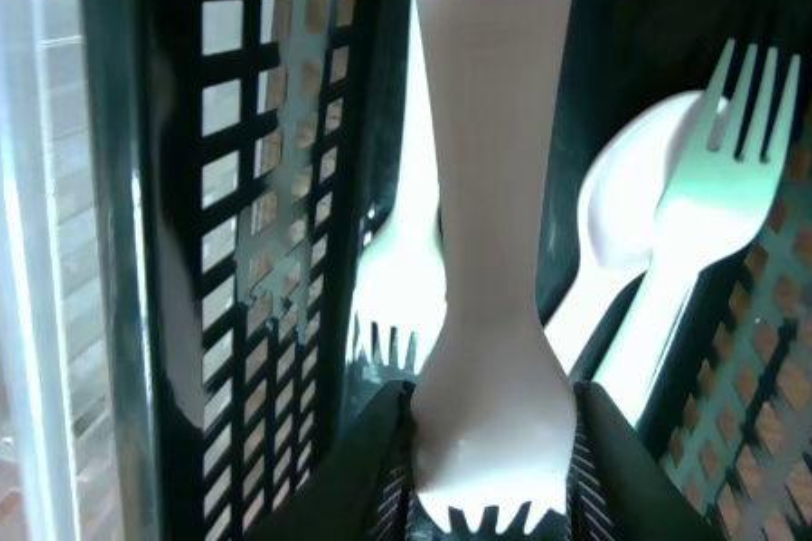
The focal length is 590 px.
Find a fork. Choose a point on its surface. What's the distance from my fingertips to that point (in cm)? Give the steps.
Where the fingertips would meet: at (487, 428), depth ≈ 9.5 cm
Fork: at (717, 199), depth ≈ 13.7 cm
Ahead = object depth − fingertip depth = 13.7 − 9.5 = 4.2 cm
Right of the fingertips ≈ 5.4 cm
Down from the fingertips ≈ -3.8 cm
Straight-line distance = √(ahead² + right² + down²) = √(4.2² + 5.4² + (-3.8)²) = 7.8 cm
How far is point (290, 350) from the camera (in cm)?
14.5
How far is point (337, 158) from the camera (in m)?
0.144
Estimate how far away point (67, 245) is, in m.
0.186
